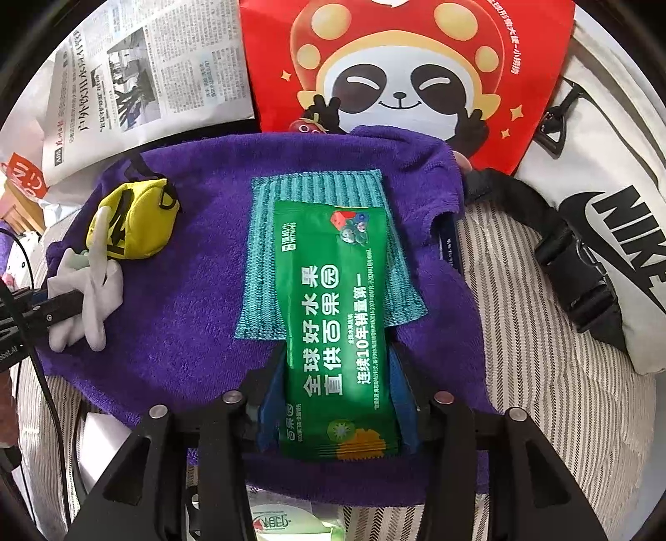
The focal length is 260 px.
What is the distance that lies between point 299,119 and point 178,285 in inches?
5.90

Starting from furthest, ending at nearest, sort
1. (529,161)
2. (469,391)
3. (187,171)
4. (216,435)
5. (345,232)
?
1. (187,171)
2. (529,161)
3. (345,232)
4. (469,391)
5. (216,435)

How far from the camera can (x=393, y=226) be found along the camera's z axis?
5.46 inches

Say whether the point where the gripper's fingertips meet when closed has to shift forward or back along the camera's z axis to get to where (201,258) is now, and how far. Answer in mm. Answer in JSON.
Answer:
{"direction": "forward", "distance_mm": 23}

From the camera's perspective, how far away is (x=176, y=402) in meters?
0.108

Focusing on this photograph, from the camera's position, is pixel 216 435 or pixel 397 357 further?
pixel 397 357

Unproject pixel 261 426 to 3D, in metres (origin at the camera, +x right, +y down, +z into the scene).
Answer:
(-0.023, 0.044, 0.067)

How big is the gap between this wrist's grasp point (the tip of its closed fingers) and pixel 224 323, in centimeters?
6.6

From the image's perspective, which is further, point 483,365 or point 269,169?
point 269,169

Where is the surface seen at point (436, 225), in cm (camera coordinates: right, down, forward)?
(5.3, -3.1, 12.9)

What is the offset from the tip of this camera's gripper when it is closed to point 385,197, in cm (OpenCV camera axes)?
(2.8, -9.0, 2.4)

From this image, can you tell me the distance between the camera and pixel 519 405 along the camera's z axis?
4.33 inches

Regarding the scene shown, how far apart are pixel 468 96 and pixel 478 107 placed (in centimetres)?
1.2

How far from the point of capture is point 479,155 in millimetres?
164

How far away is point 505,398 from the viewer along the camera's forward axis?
113 mm

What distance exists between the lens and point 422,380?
0.276 ft

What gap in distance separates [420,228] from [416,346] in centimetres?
6.2

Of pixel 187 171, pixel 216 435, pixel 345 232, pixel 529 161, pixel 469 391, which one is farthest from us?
pixel 187 171

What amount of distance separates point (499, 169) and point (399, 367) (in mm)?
186

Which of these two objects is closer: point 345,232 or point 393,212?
point 345,232

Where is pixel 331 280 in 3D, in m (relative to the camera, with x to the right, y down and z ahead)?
(-0.003, -0.001, 0.113)

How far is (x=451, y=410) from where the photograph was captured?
6.8cm

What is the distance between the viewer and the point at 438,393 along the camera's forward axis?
7.6 cm

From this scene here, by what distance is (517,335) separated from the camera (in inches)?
5.16

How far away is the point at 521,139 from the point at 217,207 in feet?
0.800

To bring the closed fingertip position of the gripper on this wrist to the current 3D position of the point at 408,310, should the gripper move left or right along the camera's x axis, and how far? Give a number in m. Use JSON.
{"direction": "right", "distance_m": 0.031}

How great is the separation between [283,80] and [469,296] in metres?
0.187
